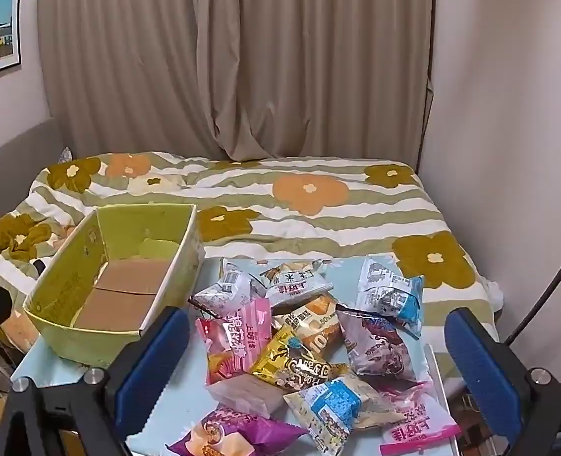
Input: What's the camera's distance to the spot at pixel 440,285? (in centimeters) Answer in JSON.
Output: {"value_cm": 72.8}
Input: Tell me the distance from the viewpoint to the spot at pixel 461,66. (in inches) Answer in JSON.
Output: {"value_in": 36.5}
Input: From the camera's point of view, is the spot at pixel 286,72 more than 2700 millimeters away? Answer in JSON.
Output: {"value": false}
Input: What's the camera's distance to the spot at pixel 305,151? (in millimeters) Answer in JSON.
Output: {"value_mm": 1592}
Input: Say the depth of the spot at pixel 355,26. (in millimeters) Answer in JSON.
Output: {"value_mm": 1166}
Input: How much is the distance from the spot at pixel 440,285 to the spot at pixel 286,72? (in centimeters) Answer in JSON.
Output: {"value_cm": 113.1}
